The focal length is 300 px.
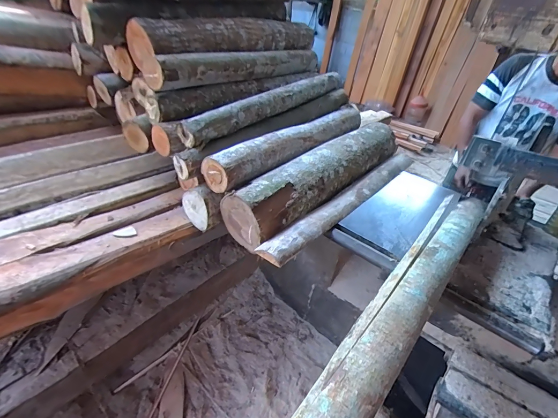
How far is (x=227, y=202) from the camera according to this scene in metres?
1.08

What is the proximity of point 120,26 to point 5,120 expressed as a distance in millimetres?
736

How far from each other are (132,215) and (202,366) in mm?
782

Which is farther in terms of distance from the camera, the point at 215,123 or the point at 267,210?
the point at 215,123

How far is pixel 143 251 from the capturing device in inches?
43.28

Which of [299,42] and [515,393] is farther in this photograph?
[299,42]

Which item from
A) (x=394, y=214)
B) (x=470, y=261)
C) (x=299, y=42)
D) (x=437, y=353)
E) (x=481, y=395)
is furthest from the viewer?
(x=299, y=42)

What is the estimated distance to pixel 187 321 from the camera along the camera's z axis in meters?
1.47

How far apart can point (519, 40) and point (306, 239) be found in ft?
2.38

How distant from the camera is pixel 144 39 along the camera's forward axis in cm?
109.7

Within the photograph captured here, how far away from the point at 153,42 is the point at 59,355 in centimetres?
118.6

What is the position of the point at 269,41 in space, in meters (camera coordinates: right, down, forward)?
(-0.051, -0.878, 1.570)

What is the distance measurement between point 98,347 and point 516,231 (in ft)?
5.34

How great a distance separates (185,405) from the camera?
4.181 ft

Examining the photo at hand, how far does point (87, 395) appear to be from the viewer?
3.858 feet

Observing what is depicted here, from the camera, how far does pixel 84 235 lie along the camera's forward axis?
3.623ft

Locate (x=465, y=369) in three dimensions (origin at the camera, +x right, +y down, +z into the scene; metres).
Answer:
(0.617, 0.531, 1.008)

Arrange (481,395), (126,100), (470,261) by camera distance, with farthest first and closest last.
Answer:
(126,100) > (470,261) > (481,395)

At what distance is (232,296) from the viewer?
1.62 m

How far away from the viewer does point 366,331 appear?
0.64m

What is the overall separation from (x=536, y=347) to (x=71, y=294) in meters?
1.35

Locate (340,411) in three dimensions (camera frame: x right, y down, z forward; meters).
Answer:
(0.100, 0.331, 0.495)

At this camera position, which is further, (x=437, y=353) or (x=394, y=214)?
(x=437, y=353)
